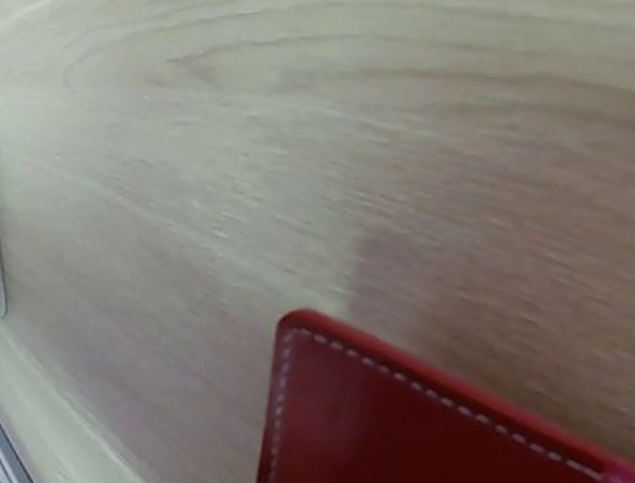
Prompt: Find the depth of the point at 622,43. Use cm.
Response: Roughly 7.7 centimetres from the viewpoint.

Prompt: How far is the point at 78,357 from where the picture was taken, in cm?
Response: Its depth is about 23.5 centimetres.

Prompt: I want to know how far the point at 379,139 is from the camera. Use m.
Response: About 0.113 metres.

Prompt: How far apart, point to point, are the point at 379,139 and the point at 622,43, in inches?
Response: About 1.9 inches, straight-line.

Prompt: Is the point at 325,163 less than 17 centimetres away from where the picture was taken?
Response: Yes.

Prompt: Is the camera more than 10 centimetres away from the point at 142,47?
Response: Yes.

